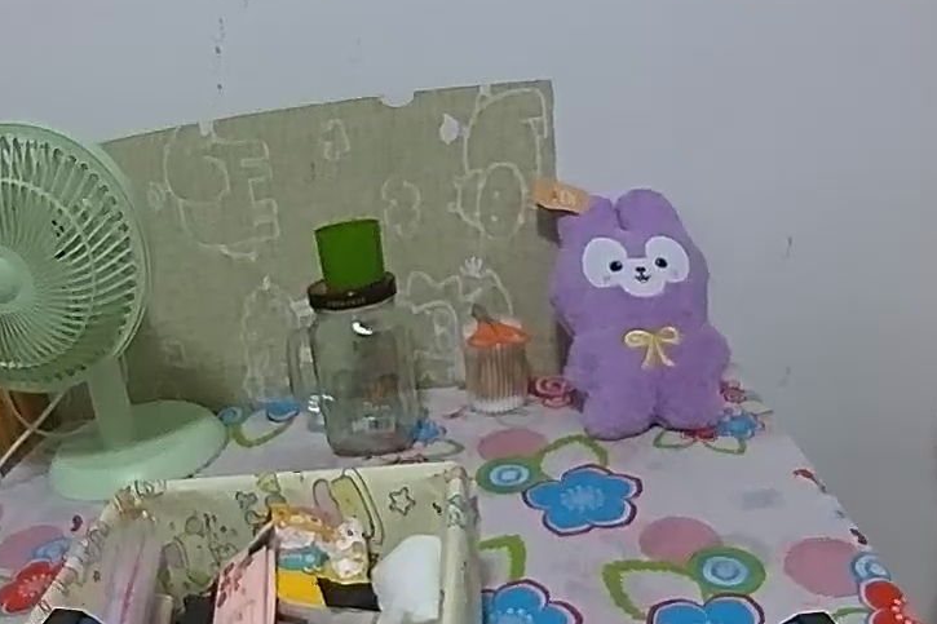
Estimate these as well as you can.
Query: Determine the physical width of the purple plush rabbit. Roughly is fine. Tell me briefly.
Result: Somewhere near 12 cm.
Query: Distance of the purple plush rabbit from the lens? Roughly is fine. Tell me briefly.
Result: I'd estimate 61 cm.
